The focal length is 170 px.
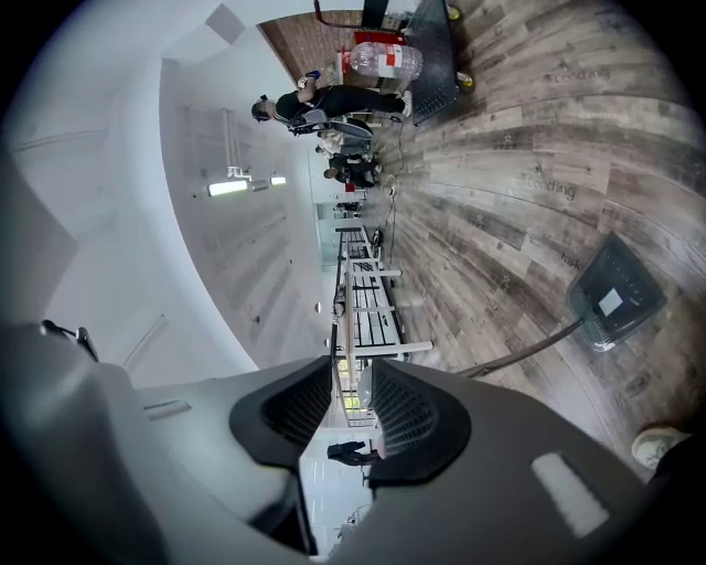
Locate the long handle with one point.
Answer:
(530,352)

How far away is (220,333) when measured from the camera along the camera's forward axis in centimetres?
671.4
